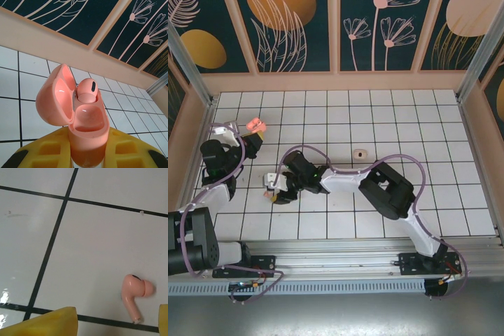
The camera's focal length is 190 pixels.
What's the distance from the claw tips to the loose pink earbud @ column 135, row 294? Roughly is fine. 5 centimetres
